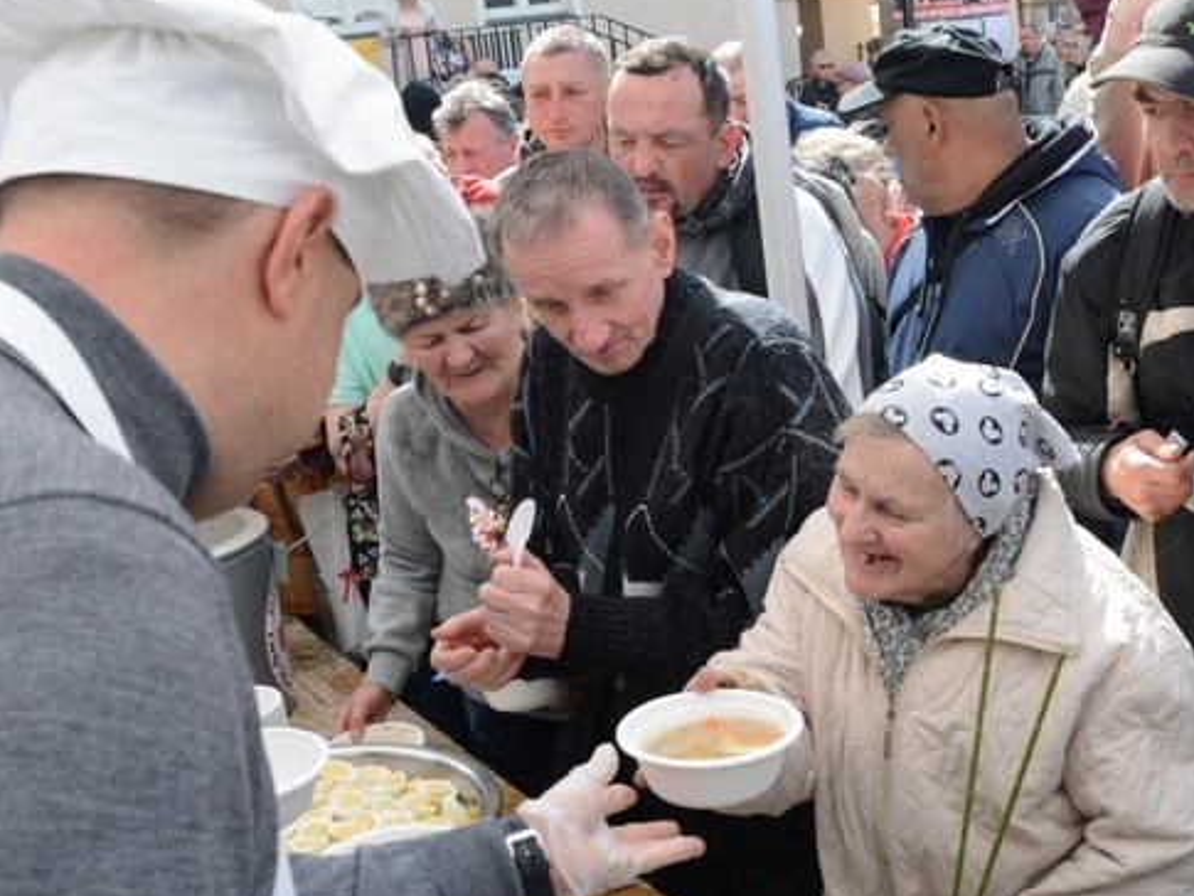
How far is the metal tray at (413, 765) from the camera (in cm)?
274.0
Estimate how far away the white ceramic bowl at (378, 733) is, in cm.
297.1
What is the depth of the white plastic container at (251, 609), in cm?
313.3
